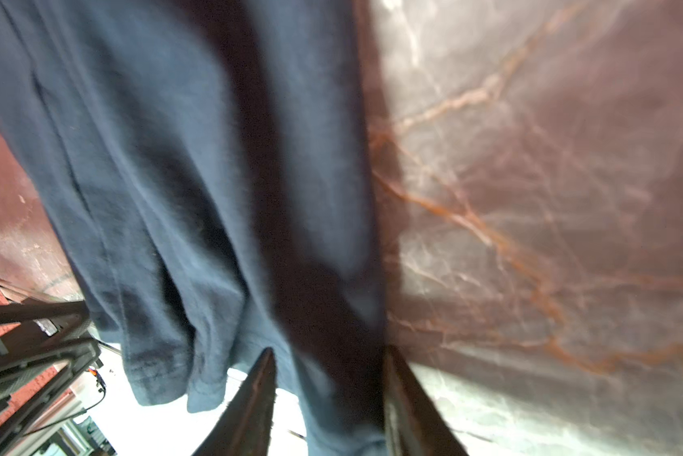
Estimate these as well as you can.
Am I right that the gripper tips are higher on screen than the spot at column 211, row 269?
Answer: no
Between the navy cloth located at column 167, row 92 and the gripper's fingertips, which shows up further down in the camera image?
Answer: the gripper's fingertips
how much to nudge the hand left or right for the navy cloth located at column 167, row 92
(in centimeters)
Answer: 3.8 to the left
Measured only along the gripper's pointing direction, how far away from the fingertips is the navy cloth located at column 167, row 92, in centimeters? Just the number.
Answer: 1.1
